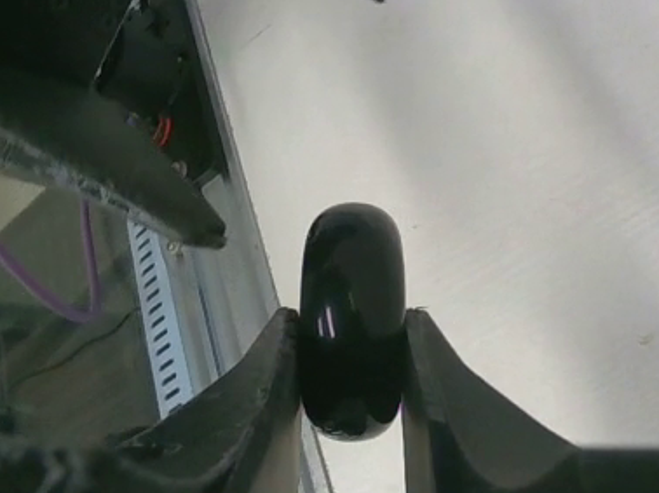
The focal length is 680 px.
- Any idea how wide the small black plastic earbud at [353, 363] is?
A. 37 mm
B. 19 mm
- B
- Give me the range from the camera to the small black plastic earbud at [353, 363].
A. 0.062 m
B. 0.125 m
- B
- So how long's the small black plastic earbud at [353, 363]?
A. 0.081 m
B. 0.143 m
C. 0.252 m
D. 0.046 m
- D
